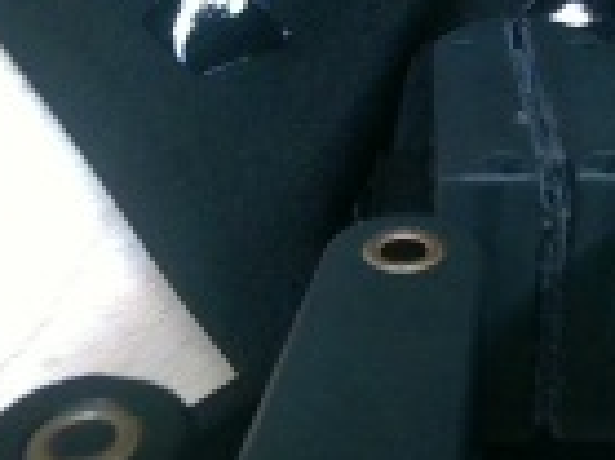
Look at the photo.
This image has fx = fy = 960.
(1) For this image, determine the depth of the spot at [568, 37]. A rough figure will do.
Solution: 10 centimeters.
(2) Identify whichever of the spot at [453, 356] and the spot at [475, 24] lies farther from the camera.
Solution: The spot at [475, 24].
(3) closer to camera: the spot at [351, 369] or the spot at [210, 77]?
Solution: The spot at [351, 369].
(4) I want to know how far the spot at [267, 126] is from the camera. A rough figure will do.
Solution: 10 centimeters.
